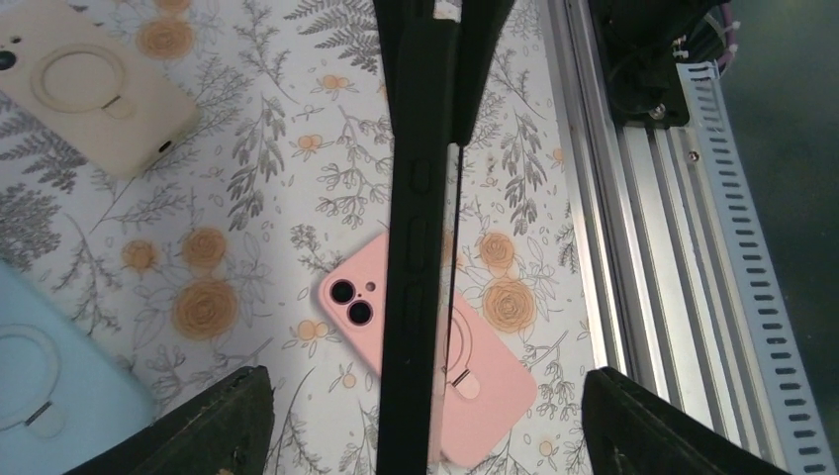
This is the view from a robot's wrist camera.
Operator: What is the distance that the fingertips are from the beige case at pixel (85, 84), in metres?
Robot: 0.337 m.
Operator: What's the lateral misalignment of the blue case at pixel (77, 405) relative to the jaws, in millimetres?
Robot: 193 mm left.
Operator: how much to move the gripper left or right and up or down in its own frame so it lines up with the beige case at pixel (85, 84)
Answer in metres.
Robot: 0.238 m left and 0.043 m up.
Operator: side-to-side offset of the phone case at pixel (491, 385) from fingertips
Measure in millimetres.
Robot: 42 mm right.
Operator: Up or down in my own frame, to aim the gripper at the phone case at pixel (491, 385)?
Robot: Down.
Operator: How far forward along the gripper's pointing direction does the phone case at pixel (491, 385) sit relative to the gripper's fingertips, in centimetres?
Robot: 13.9 cm.
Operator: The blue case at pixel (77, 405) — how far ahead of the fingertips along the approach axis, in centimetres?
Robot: 9.8 cm.
